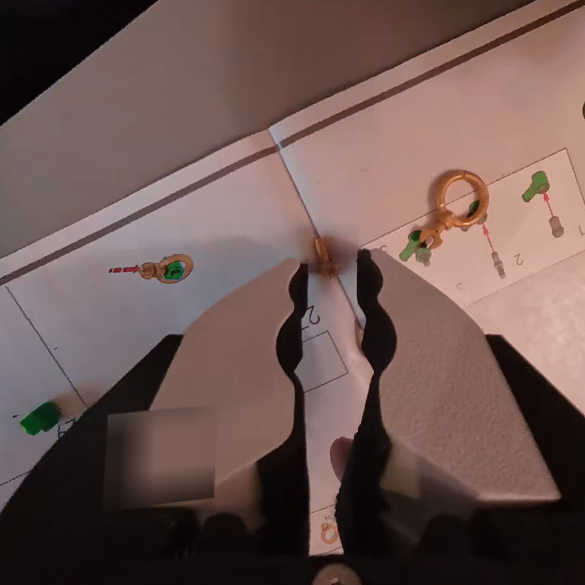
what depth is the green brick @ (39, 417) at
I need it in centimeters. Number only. 15.9
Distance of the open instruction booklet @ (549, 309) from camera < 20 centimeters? Yes
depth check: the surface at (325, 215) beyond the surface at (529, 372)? Yes
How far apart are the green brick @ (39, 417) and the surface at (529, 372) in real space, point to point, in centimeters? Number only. 15.6
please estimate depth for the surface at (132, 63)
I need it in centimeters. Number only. 14.2
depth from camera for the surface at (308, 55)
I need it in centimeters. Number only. 13.9
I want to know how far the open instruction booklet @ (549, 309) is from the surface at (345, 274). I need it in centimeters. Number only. 7.8
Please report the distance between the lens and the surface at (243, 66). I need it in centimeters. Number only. 14.1
